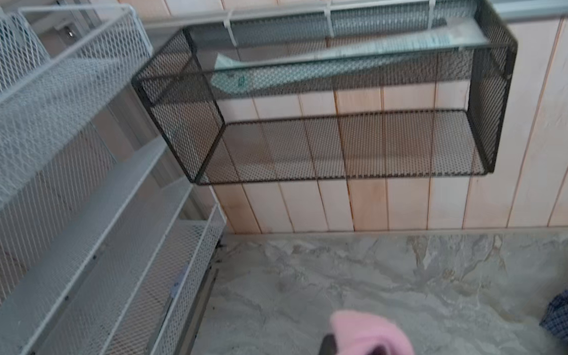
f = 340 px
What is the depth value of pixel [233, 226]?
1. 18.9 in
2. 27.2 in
2
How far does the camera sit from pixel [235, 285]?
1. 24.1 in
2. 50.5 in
1
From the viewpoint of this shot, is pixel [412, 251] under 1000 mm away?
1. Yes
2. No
1
